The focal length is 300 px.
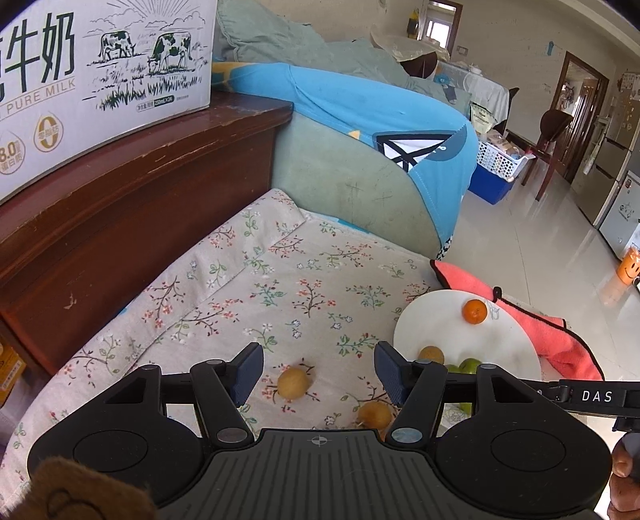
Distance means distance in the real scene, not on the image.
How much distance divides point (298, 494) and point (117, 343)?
0.871ft

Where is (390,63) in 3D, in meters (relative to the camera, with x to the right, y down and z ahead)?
(0.401, -1.233, 1.369)

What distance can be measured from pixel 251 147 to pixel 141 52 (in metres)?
0.213

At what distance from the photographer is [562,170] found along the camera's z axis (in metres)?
3.226

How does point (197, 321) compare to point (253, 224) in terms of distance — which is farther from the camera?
point (253, 224)

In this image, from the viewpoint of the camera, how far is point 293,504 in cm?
4.1

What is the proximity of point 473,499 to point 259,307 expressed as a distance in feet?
1.013

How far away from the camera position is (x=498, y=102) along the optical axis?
173.9 centimetres

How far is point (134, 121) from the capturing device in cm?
23.2

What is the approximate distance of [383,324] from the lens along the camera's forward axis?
34.4 centimetres

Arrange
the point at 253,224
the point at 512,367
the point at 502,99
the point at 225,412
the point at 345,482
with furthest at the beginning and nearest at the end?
1. the point at 502,99
2. the point at 253,224
3. the point at 512,367
4. the point at 225,412
5. the point at 345,482

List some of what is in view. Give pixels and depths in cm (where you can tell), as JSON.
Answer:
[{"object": "tan round fruit", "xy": [294, 383], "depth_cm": 24.9}, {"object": "milk carton", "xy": [100, 72]}, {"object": "dark wooden cabinet", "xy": [132, 191], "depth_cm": 22.4}]

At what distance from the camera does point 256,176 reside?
435 millimetres

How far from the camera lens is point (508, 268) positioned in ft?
3.568

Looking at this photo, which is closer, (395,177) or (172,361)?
(172,361)

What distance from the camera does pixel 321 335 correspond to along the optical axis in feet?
1.038

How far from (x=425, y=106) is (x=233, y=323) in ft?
1.238

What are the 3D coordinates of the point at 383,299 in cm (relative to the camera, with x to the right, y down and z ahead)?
(8.0, 2.9, 37.7)
